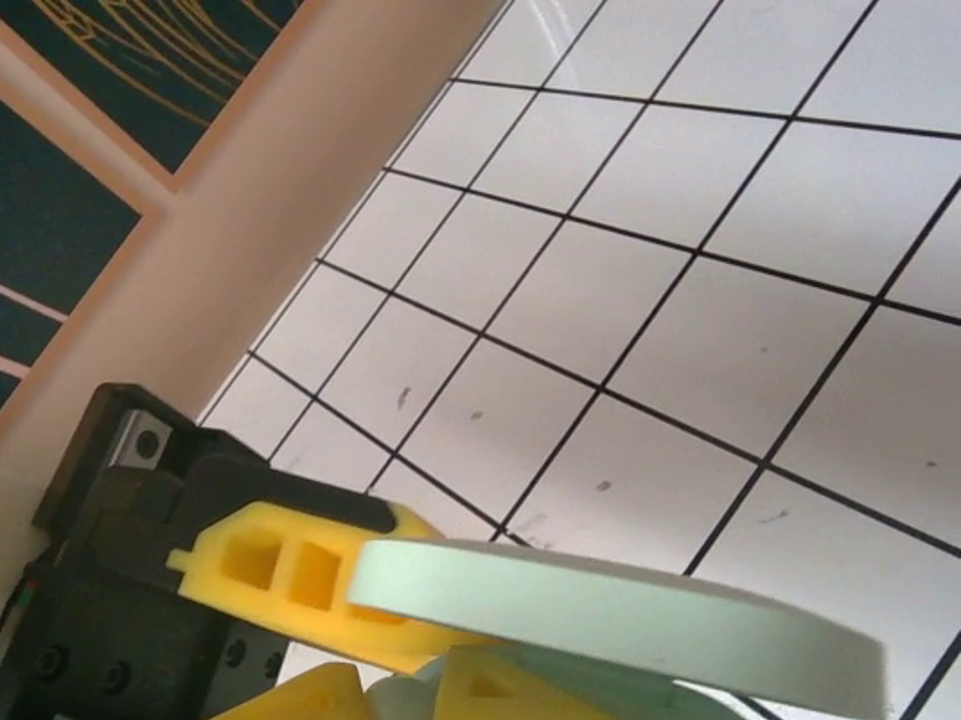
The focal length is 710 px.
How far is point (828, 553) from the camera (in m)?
0.316
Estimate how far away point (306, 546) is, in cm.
12.3
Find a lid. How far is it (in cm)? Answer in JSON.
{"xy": [715, 636], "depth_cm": 6.6}
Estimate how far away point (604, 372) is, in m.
0.417
